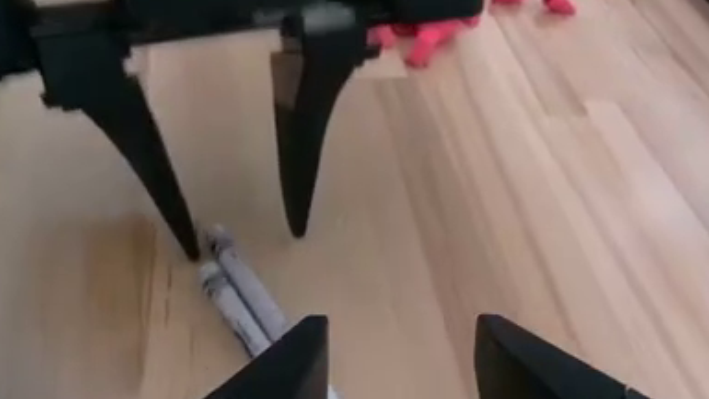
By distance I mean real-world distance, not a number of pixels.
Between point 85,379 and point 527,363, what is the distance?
160mm

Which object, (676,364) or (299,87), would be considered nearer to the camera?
(299,87)

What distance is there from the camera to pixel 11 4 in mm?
176

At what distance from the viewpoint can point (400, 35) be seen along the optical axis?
353mm

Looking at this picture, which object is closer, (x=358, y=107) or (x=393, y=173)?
(x=393, y=173)

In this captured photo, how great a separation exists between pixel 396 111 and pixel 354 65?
0.105 metres

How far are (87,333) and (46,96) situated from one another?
8.0cm

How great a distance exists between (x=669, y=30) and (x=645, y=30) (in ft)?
0.062

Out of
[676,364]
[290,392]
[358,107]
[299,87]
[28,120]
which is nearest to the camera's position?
[290,392]

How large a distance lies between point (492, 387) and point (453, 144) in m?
0.212

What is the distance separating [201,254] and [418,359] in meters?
0.092

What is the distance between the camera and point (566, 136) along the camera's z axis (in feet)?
1.030

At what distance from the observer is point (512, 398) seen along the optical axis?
86 millimetres

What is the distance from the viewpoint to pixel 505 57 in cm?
35.4

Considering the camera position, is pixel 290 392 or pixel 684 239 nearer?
pixel 290 392

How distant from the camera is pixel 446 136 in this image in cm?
30.0

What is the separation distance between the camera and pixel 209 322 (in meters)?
0.211

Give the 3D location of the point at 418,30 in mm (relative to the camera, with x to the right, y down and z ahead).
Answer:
(37, -98, 351)

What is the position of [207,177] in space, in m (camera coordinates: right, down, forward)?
(-0.063, -0.009, 0.259)

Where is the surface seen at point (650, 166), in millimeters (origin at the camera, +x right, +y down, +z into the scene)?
(153, -17, 308)

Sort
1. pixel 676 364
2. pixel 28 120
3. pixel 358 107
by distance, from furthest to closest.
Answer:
1. pixel 358 107
2. pixel 28 120
3. pixel 676 364

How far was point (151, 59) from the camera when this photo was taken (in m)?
0.306

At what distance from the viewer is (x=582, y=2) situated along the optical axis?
0.413 meters
